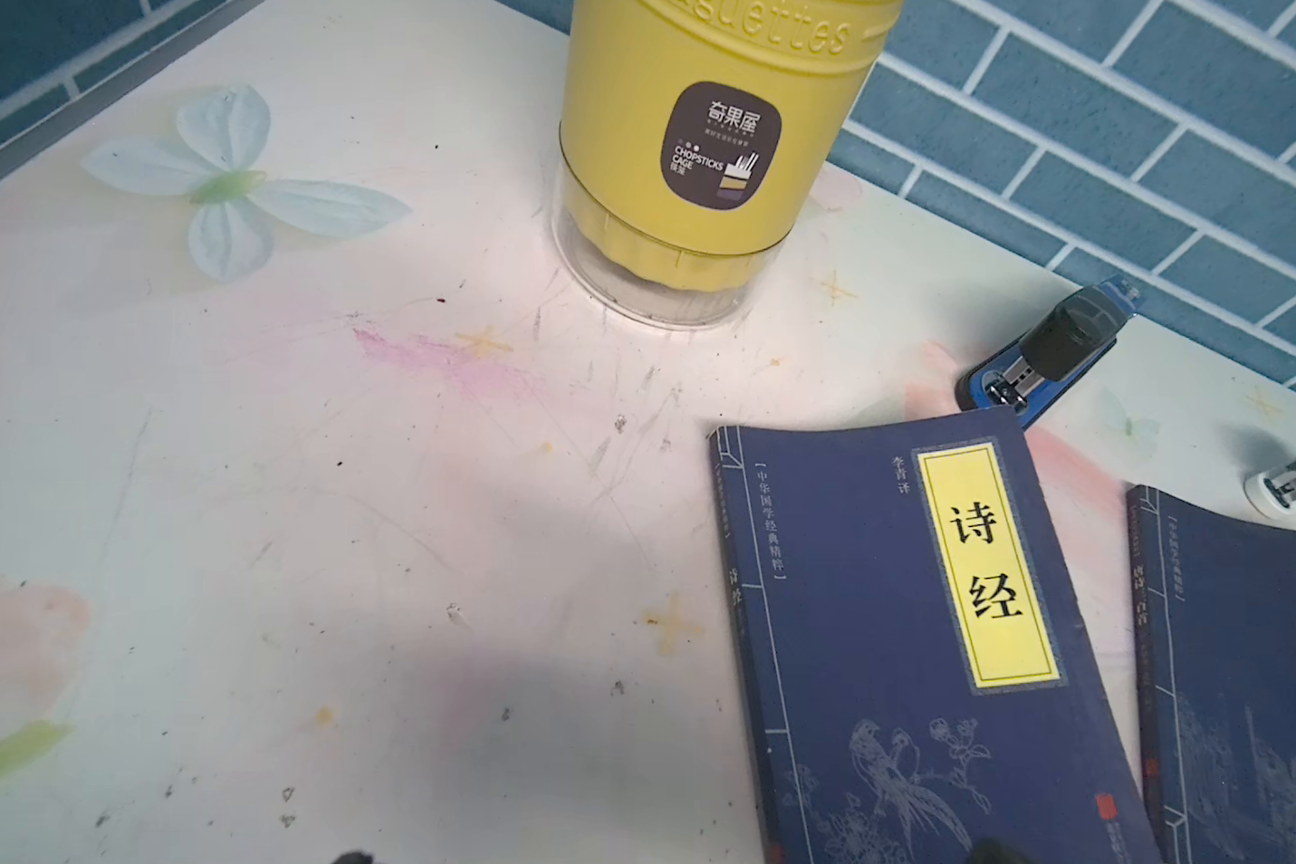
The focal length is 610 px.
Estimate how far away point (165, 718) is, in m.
0.17
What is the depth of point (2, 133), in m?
0.29
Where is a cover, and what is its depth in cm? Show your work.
Location: (933, 732)
Edge pixels: (748, 715), (1092, 657)
Apparent size = √((1092 - 748)² + (715 - 657)²) = 349 px
True size ≈ 12.9 cm
Depth = focal length · true size / apparent size = 610 · 12.9 / 349 = 22.5 cm
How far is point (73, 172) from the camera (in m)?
0.24
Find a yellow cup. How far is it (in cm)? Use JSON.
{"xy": [727, 26], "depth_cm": 18.1}
